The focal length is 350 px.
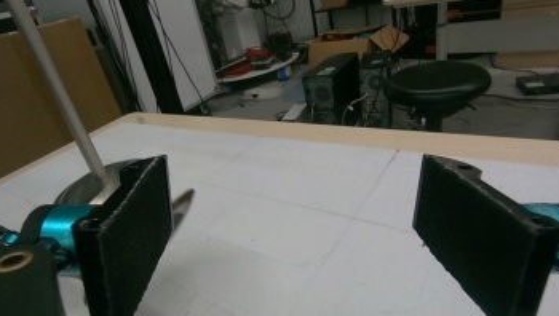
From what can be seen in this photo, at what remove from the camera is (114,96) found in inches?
81.83

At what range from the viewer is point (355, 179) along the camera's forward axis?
376 millimetres

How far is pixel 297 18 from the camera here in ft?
11.53

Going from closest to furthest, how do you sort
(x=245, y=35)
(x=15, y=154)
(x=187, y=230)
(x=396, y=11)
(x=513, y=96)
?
(x=187, y=230), (x=15, y=154), (x=513, y=96), (x=396, y=11), (x=245, y=35)

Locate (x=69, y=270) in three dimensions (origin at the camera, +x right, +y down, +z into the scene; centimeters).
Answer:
(-4.3, 2.3, 6.8)

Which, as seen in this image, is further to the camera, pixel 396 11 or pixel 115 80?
pixel 396 11

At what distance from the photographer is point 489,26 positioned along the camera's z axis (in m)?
1.72

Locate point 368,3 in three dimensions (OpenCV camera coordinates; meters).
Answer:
(0.747, -1.309, 3.007)

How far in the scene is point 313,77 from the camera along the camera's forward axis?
1.76m

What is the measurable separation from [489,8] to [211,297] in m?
2.36

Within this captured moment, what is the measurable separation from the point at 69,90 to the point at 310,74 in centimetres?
132.1

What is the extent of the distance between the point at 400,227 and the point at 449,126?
1627 millimetres

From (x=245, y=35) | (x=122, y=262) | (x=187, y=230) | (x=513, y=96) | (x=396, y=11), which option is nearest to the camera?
(x=122, y=262)

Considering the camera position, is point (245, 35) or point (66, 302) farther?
point (245, 35)

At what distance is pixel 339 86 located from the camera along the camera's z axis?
1.79 metres

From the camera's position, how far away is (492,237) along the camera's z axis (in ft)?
0.24

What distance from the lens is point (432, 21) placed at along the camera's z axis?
269.1 centimetres

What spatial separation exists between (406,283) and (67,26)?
7.081 feet

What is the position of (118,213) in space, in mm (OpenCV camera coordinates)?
(-33, 11, 69)

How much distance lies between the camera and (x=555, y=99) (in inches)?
68.76

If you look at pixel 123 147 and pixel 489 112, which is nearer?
pixel 123 147

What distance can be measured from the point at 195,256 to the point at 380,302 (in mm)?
167

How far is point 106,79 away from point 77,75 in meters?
0.17
